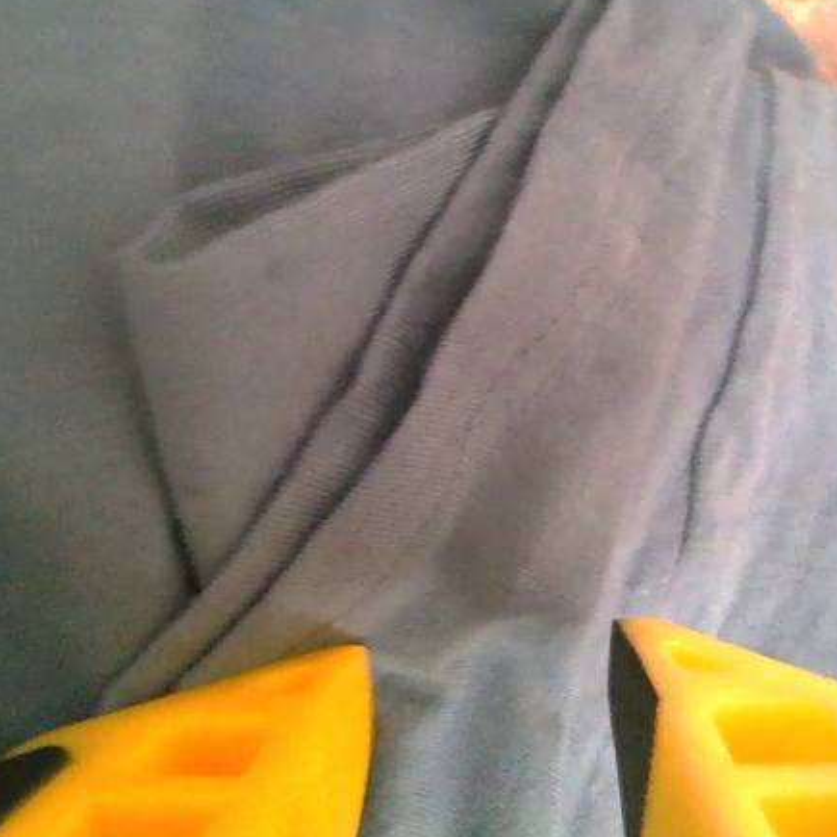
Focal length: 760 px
**if the hand moves 7 cm straight ahead, does it still fall short of the fabric near (634, 337)
(yes/no)**
No

**For the next grasp on the fabric near (634, 337), shift left or shift right?**
Right, I think.

